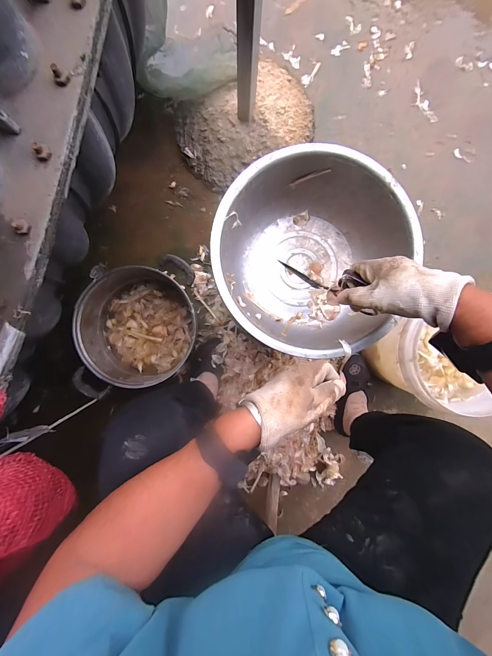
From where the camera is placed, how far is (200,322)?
0.738 m

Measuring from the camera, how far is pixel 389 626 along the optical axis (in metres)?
0.214

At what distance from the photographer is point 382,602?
0.243 metres

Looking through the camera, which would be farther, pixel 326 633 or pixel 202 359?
pixel 202 359

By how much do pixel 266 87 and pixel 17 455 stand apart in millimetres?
967

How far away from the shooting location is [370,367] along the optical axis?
2.421 feet

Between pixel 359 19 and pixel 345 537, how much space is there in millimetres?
1264

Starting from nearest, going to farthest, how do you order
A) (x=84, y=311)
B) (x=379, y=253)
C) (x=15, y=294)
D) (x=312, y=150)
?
(x=15, y=294) → (x=312, y=150) → (x=379, y=253) → (x=84, y=311)

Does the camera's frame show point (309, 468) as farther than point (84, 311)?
Yes

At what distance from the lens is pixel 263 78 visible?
69.6 cm

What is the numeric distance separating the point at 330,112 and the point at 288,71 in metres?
0.173

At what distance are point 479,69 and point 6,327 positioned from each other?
4.295ft

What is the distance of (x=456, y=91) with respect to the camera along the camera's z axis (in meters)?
0.748

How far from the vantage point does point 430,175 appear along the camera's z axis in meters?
0.751

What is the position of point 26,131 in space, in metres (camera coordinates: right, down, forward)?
(-0.230, -0.206, 0.262)

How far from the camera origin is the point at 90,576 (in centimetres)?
20.6

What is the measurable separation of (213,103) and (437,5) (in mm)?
713

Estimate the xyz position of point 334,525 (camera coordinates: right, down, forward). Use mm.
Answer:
(139, 308, 389)

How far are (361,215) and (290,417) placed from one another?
37.1 cm

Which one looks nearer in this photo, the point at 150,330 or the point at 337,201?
the point at 337,201

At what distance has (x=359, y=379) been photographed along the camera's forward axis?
700 mm

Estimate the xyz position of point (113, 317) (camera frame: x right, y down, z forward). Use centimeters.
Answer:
(-36.2, -2.8, 68.0)

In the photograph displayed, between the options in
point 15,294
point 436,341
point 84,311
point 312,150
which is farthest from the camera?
point 84,311
